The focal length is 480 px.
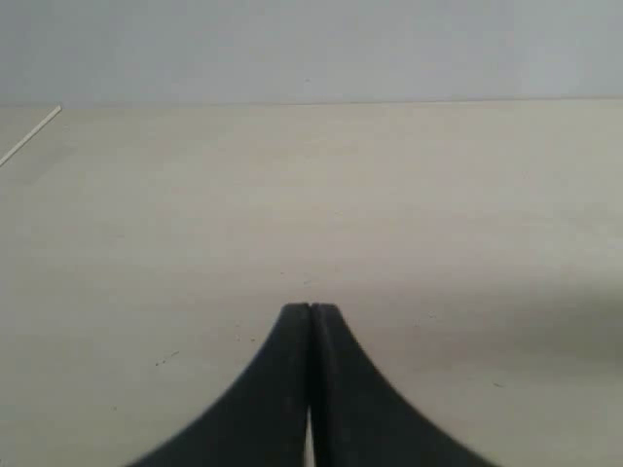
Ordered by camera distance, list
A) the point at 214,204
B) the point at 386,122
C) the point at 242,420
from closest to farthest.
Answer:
1. the point at 242,420
2. the point at 214,204
3. the point at 386,122

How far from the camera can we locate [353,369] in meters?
0.085

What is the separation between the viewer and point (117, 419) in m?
0.287

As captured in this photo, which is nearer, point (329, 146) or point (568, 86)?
point (329, 146)

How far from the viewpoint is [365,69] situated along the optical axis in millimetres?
619

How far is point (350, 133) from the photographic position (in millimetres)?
578

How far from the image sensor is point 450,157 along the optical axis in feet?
1.732

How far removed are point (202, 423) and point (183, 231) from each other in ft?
1.240

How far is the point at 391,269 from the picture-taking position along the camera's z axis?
0.384m

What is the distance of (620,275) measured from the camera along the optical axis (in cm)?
37.3

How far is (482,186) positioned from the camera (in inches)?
18.85

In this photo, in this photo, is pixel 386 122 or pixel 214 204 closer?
pixel 214 204

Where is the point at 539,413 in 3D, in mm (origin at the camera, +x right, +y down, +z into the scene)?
(134, 118, 283)

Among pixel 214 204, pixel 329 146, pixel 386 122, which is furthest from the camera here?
pixel 386 122

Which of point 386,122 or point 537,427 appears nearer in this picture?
point 537,427

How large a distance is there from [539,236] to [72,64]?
0.584m

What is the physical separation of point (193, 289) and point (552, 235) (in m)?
0.304

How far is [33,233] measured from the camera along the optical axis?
0.435 metres

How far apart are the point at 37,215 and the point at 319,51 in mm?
371

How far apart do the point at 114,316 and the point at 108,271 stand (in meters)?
0.052

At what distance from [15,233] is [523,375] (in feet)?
1.403

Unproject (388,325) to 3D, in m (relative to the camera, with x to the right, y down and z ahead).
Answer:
(0.056, 0.080, 0.338)

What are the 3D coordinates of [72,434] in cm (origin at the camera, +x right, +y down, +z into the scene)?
(-13.8, 12.9, 28.0)
